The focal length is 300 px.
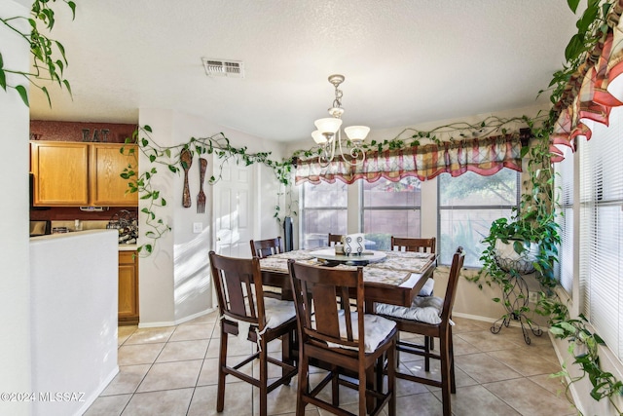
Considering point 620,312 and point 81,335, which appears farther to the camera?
point 81,335

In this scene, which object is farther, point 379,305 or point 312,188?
point 312,188

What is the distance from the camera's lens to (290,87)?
275cm

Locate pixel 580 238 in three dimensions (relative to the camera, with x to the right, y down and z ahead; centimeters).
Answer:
(178, 20, 198)

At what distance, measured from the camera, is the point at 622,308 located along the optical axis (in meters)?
1.32

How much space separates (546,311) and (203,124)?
3979 millimetres

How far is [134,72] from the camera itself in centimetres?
249

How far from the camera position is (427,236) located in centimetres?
383

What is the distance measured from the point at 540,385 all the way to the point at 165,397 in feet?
9.04

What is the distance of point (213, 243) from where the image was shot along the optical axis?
12.9 feet

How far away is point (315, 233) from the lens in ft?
16.0

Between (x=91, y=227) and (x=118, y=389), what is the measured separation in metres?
2.47

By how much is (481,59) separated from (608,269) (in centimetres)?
164

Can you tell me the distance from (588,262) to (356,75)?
82.5 inches

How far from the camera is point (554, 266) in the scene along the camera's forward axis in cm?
294

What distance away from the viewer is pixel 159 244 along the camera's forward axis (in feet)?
11.1

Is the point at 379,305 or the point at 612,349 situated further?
the point at 379,305

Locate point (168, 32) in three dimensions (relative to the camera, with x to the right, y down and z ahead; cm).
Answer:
(-92, -114, 193)

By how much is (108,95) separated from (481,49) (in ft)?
11.0

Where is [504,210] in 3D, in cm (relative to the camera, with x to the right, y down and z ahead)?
(225, 3, 347)

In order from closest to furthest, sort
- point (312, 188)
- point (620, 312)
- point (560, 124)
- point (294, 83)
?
point (620, 312) < point (560, 124) < point (294, 83) < point (312, 188)

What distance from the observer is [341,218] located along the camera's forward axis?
4637 millimetres

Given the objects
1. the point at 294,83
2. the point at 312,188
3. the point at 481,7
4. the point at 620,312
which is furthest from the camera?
the point at 312,188
